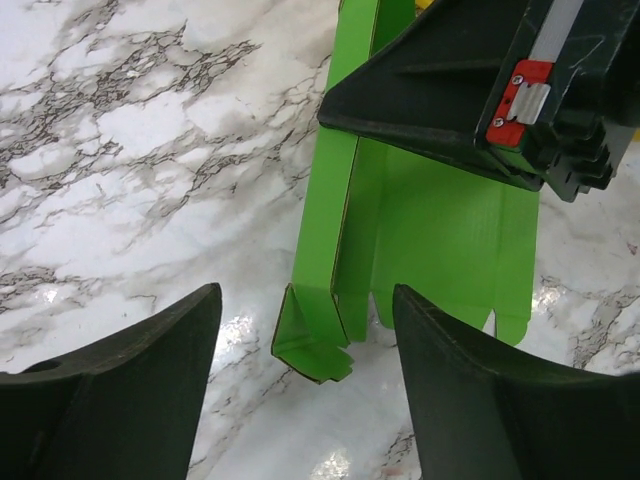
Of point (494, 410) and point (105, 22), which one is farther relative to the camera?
point (105, 22)

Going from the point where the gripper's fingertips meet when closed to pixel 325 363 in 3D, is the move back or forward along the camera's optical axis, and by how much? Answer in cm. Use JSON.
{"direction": "forward", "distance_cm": 2.4}

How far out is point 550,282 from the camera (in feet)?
0.845

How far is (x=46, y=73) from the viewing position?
267 mm

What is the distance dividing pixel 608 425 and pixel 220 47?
0.310 meters

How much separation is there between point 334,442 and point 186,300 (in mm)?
146

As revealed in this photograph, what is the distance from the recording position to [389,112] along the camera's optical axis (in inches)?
5.46

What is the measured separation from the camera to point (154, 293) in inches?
9.27

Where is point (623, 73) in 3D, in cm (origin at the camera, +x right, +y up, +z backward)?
(6.7, 3.8, -8.6)

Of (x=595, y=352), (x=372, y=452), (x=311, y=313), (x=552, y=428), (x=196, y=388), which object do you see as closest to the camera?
(x=552, y=428)

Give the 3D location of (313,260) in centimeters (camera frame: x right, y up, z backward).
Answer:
(-0.4, -0.6, -15.8)

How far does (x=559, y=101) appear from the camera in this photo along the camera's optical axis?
0.083m

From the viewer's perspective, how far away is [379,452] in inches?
8.79

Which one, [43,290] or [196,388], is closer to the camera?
[196,388]

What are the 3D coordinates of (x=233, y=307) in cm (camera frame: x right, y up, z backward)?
(-5.4, -3.8, -23.7)

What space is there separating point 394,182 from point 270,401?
6.14 inches

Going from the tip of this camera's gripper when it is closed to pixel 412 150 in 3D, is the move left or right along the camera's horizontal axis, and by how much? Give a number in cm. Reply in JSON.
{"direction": "right", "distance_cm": 4.0}

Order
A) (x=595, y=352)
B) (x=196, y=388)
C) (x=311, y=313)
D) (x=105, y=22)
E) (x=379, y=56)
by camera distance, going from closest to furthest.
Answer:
(x=196, y=388) → (x=379, y=56) → (x=311, y=313) → (x=595, y=352) → (x=105, y=22)

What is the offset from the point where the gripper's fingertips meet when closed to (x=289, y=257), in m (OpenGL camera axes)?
(-0.015, 0.011, -0.099)

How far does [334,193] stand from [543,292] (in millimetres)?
178

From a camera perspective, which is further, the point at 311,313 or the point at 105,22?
the point at 105,22

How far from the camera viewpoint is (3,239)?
9.31 inches

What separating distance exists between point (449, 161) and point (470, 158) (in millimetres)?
23

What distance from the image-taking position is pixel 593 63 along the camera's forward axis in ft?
0.259

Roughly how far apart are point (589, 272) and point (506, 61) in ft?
0.745

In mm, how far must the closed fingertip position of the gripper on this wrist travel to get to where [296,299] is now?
16

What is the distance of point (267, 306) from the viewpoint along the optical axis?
23.9 cm
